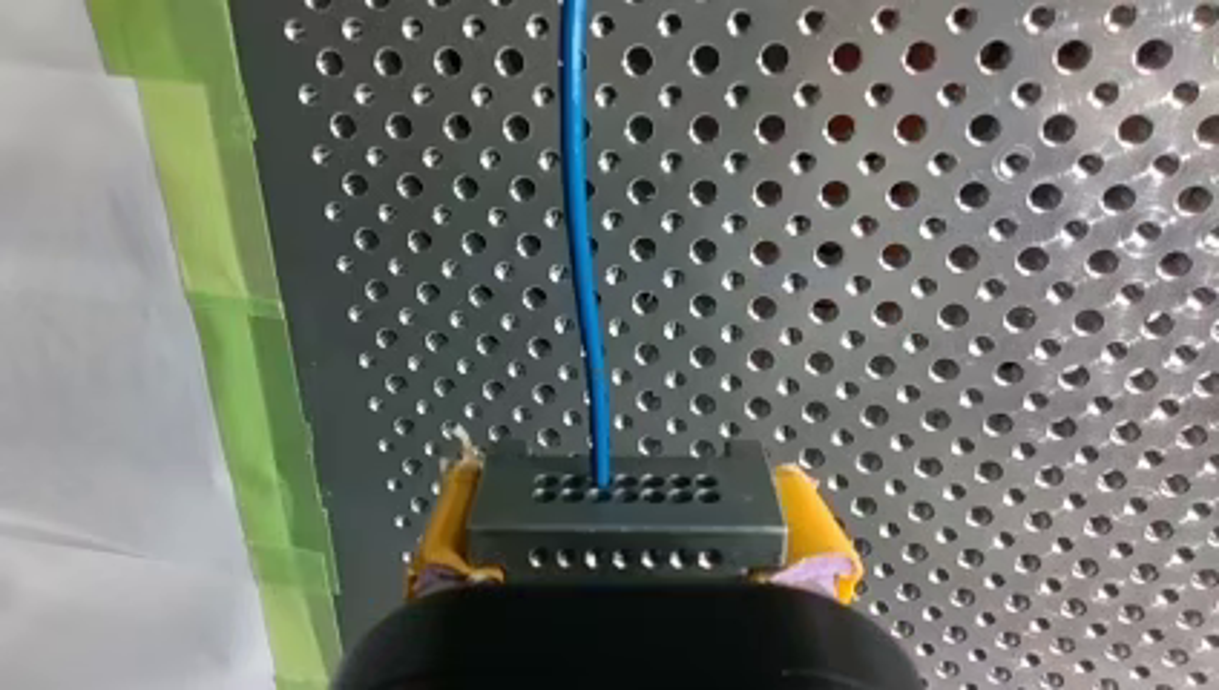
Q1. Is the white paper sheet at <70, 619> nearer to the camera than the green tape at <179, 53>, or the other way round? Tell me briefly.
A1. That would be the green tape.

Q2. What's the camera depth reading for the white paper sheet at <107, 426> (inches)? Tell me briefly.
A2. Somewhere near 15.4 in.

